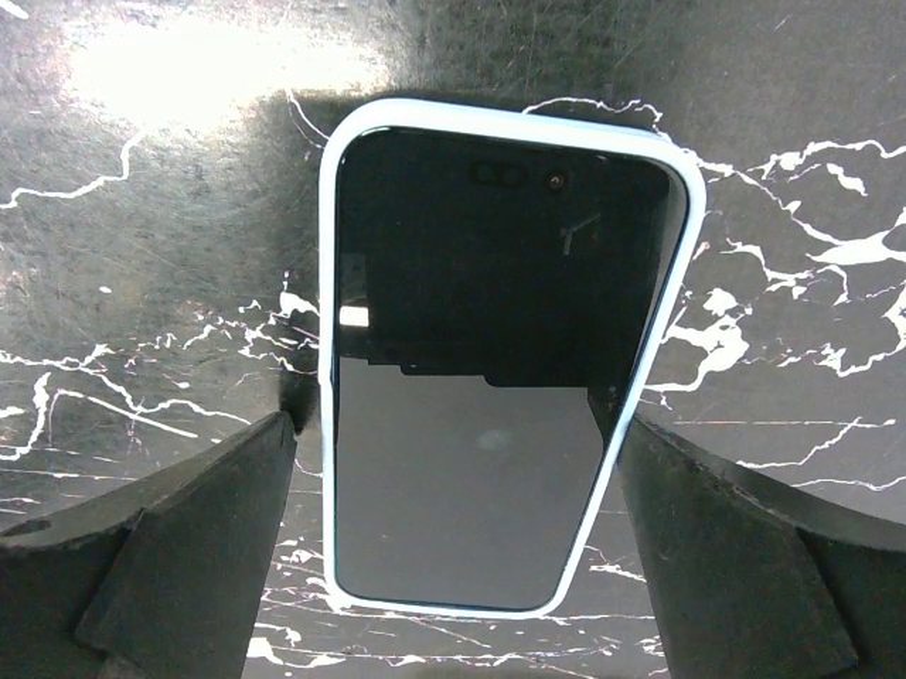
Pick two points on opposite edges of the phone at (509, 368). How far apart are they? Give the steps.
Real size ≈ 7.8 cm
Edge pixels: (321, 344), (641, 385)
Size in pixels = √((641 − 321)² + (385 − 344)²) = 323 px
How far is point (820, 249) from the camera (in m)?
0.126
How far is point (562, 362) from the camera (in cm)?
13.3
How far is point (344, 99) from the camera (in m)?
0.108
